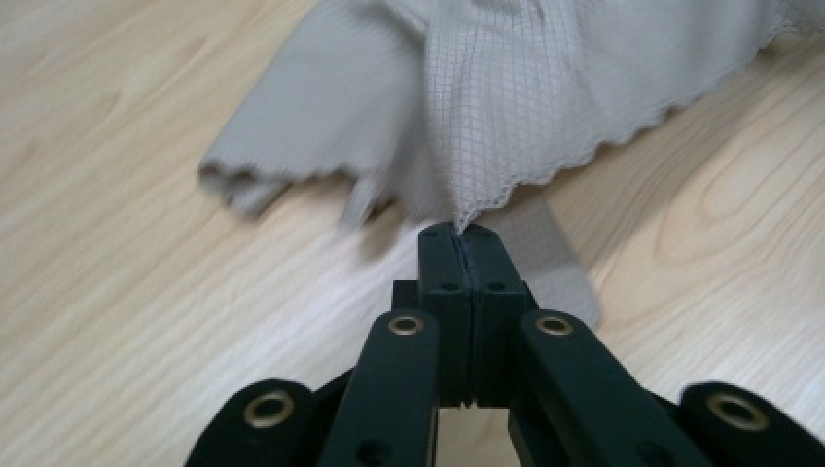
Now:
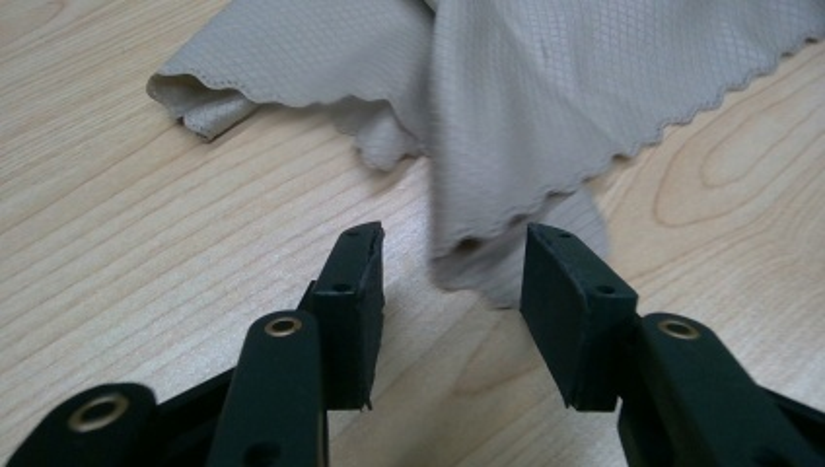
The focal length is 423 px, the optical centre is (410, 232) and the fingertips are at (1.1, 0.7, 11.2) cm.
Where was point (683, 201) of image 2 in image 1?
[685, 238]
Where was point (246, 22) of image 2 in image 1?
[265, 106]
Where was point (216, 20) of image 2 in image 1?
[242, 108]
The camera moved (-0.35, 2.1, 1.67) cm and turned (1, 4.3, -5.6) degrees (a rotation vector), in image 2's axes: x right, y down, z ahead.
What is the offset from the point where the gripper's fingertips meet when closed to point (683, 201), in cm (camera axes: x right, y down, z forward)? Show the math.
Match in image 1: (685, 238)
Lens distortion: small
Corrected for the turn = (685, 238) rotated by (-1, -4.3, 5.6) degrees = (640, 269)
Parallax in y = 269 - 201 = 68 px
Pixels from centre = 269 - 232 = 37 px
Depth = (focal length * move down - pixels from centre * move ahead) / parallax = (423 * 2.1 - 37 * 1.67) / 68 = (888.3 - 61.79) / 68 = 826.51 / 68 = 12.2 cm
Right of the camera = (x - centre x) * depth / focal length = (683 - 410) * 12.2 / 423 = 7.9 cm
Down from the camera = (y - centre y) * depth / focal length = (201 - 232) * 12.2 / 423 = -0.9 cm
From the fingertips = (right, down, depth) - fingertips = (7.9, -0.9, 12.2) - (1.1, 0.7, 11.2) = (6.8, -1.6, 1.0) cm
Between the fingers? no
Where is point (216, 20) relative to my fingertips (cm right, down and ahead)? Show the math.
Match in image 1: (242, 108)
Lens distortion: small
Corrected for the turn = (242, 108) rotated by (-1, -4.3, 5.6) degrees = (218, 94)
Parallax in y = 94 - 20 = 74 px
Pixels from centre = 94 - 232 = -138 px
Depth = (focal length * move down - pixels from centre * move ahead) / parallax = (423 * 2.1 - (-138) * 1.67) / 74 = (888.3 - (-230.46)) / 74 = 1118.76 / 74 = 15.1 cm
Right of the camera: about -7.0 cm
Down from the camera: about -7.7 cm
From the fingertips = (right, down, depth) - fingertips = (-7.0, -7.7, 15.1) - (1.1, 0.7, 11.2) = (-8.1, -8.4, 3.9) cm
Between the fingers? no
